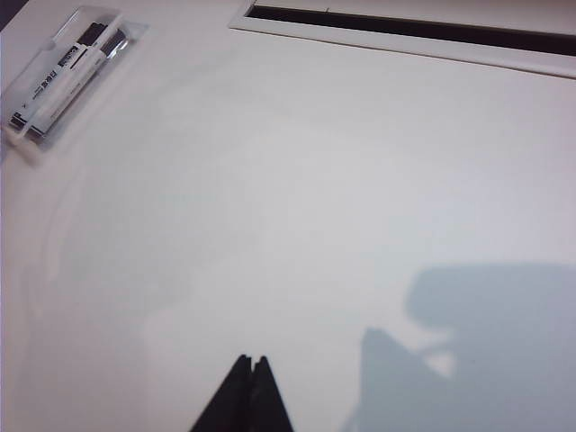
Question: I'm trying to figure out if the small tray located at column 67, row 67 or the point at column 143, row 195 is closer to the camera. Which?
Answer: The point at column 143, row 195

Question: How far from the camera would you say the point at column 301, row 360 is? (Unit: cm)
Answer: 20.4 cm

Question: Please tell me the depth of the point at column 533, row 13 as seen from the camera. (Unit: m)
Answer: 0.237 m

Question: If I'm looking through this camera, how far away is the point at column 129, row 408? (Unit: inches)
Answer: 9.3 in

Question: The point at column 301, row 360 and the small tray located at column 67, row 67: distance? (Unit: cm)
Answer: 41.3 cm

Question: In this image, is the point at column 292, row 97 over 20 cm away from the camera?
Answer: Yes

